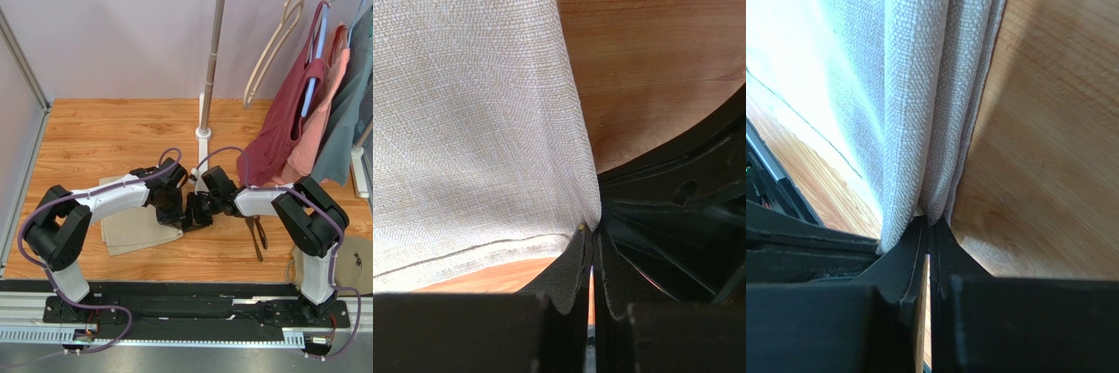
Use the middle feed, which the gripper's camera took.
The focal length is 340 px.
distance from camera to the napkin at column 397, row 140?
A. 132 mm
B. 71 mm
A.
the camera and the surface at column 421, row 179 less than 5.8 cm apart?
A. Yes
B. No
B.
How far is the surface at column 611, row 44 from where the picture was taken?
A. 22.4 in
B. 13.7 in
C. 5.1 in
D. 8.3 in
C.
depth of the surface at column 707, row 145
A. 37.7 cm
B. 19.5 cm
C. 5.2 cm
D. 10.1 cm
D.
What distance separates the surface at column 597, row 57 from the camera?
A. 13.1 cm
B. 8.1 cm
A.
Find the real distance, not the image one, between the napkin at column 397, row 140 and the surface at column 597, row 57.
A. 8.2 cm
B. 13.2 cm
A.
